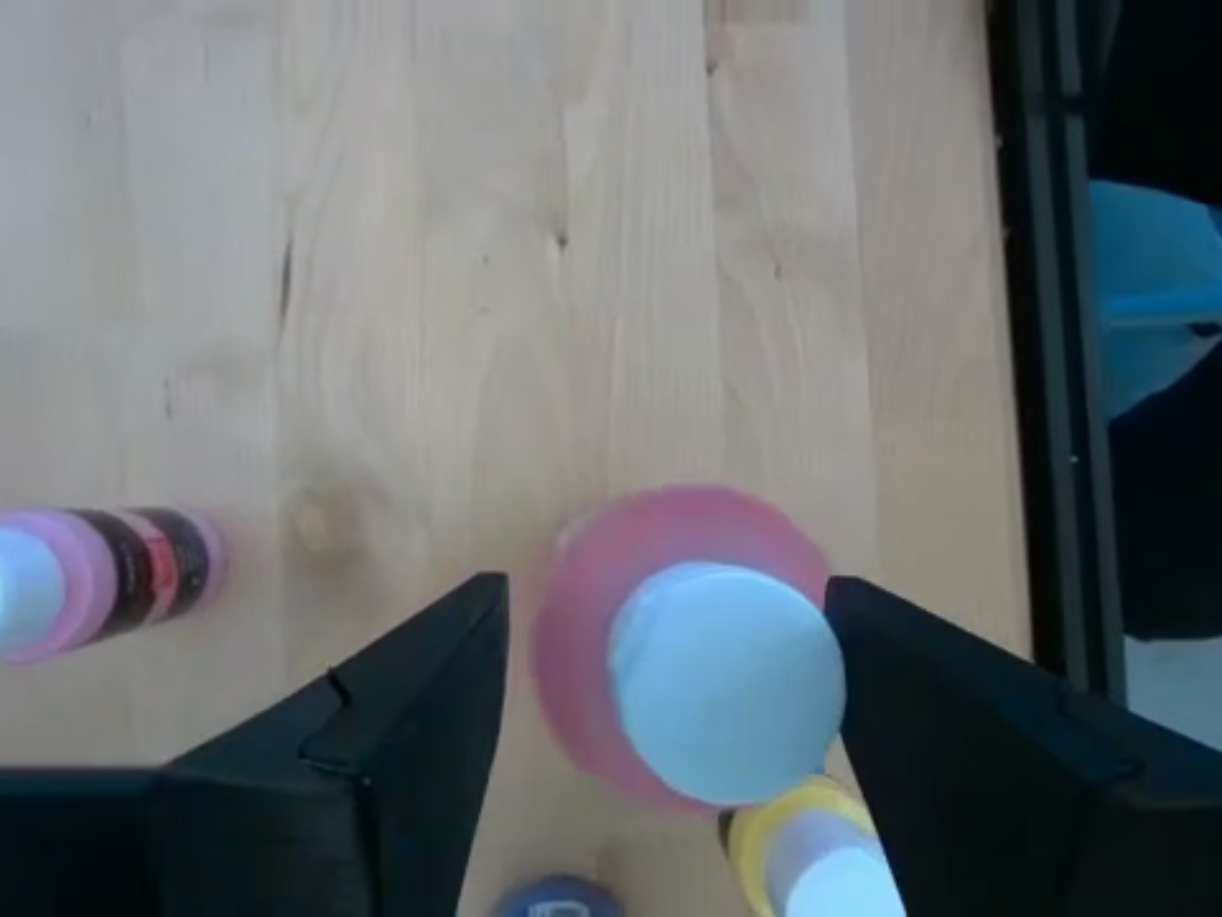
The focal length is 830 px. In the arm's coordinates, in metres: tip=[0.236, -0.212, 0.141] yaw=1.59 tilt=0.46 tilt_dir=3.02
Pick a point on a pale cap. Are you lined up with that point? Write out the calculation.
Pale cap: at (696, 648)
Going straight down, the gripper lands at: (664, 610)
Gap right in the picture ≈ 0.002 m
Gap up in the picture ≈ -0.004 m
Picture right, in the arm's axes = (cos(yaw), sin(yaw)) = (cos(1.59), sin(1.59)) = (-0.019, 1.000)
Picture up, in the arm's axes = (-sin(yaw), cos(yaw)) = (-1.000, -0.019)
Move = gap right * picture right + gap up * picture up = 0.002 * (-0.019, 1.000) + (-0.004) * (-1.000, -0.019) = (0.004, 0.002) m
Goal = tip + move = (0.236, -0.212) + (0.004, 0.002) = (0.240, -0.210) m
Length of the move = sqrt(0.004^2 + 0.002^2) = 0.004 m
Lined up (within 0.02 m)? 0.004 < 0.02, so yes
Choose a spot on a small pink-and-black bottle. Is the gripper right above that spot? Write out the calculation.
Small pink-and-black bottle: at (34, 574)
Going straight down, the gripper lands at: (664, 610)
Gap right in the picture ≈ -0.119 m
Gap up in the picture ≈ 0.003 m
Picture right, in the arm's axes = (cos(yaw), sin(yaw)) = (cos(1.59), sin(1.59)) = (-0.019, 1.000)
Picture up, in the arm's axes = (-sin(yaw), cos(yaw)) = (-1.000, -0.019)
Move = gap right * picture right + gap up * picture up = -0.119 * (-0.019, 1.000) + 0.003 * (-1.000, -0.019) = (-0.001, -0.119) m
Goal = tip + move = (0.236, -0.212) + (-0.001, -0.119) = (0.235, -0.331) m
Length of the move = sqrt((-0.001)^2 + (-0.119)^2) = 0.119 m
Lined up (within 0.02 m)? 0.119 >= 0.02, so no
